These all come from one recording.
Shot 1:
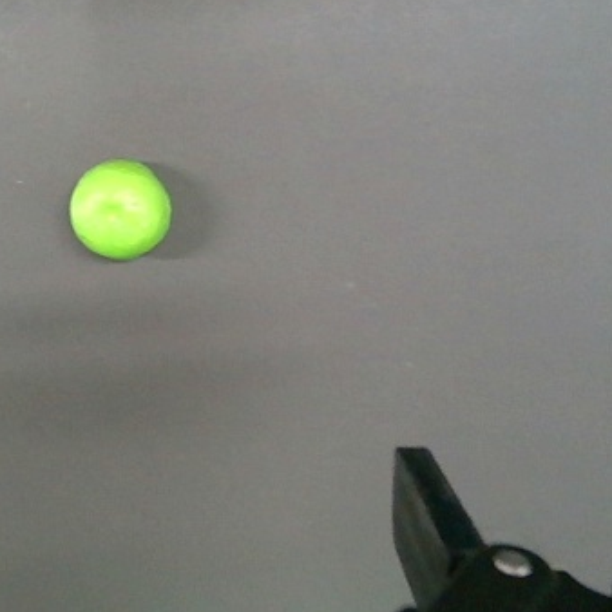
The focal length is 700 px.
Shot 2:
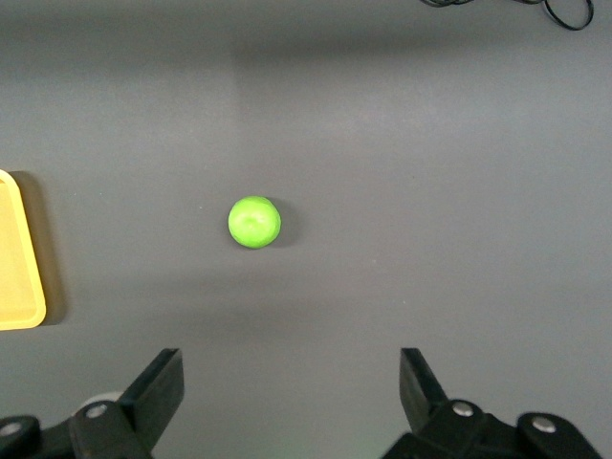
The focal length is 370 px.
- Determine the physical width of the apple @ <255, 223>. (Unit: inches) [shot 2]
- 3in
